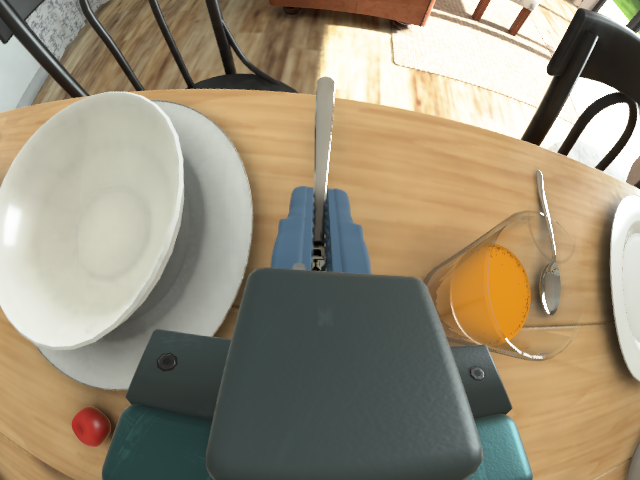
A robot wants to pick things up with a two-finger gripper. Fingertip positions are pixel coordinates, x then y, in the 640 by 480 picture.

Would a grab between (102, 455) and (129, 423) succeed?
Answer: No

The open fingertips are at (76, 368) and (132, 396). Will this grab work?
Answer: No

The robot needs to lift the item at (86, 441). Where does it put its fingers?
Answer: [[84, 392], [116, 452]]

